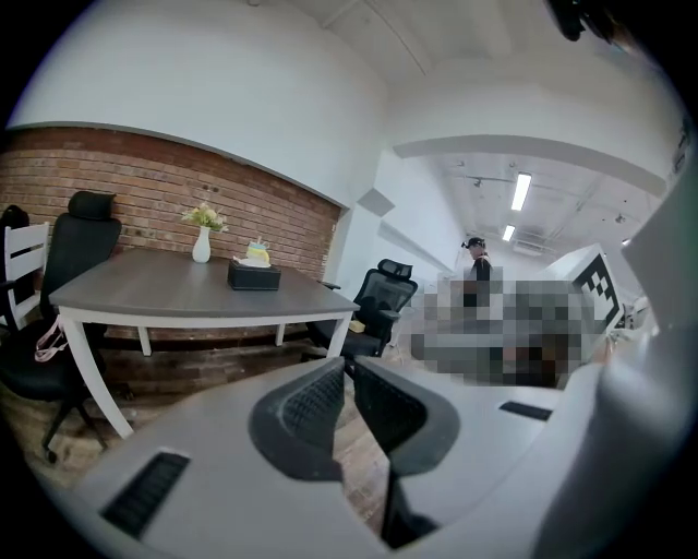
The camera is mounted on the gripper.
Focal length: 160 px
the spot at (417, 252) depth value = 3.03 m
the spot at (488, 210) vs the spot at (453, 170) farther = The spot at (488, 210)
the spot at (364, 334) → the spot at (453, 170) length = 3.35 m
